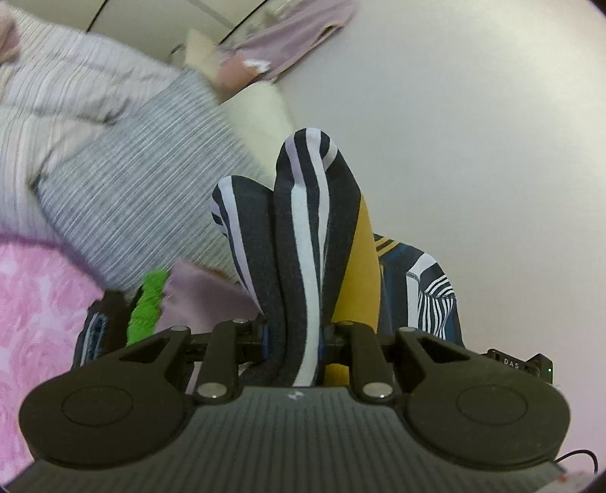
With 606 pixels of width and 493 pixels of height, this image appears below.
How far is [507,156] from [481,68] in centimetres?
28.2

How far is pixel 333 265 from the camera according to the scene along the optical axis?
0.126 meters

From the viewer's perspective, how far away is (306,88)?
2.867ft

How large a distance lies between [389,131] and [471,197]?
0.280 m

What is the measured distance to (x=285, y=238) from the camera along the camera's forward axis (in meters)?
0.116

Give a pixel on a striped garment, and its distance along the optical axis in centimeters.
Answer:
(303, 242), 11.5 centimeters

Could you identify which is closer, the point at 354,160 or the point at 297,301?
the point at 297,301

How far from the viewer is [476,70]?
0.542m

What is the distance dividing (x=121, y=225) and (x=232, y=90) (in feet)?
2.765

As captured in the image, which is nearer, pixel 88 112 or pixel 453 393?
pixel 453 393

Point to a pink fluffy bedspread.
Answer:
(34, 303)

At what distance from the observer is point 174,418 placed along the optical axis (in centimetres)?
4.8

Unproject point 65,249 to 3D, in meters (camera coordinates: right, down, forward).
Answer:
(-0.424, 0.016, 0.393)

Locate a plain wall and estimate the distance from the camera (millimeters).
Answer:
[473,132], 540 millimeters

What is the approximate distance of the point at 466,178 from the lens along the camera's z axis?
539 mm

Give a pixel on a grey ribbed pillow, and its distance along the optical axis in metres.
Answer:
(132, 197), 0.375 metres

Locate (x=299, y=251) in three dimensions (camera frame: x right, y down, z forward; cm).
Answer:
(0.2, 0.4, 11.4)

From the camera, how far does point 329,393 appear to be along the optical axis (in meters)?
0.059

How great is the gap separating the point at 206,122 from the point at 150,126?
9.9cm

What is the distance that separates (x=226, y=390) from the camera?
0.060 metres

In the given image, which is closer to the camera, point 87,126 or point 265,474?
point 265,474
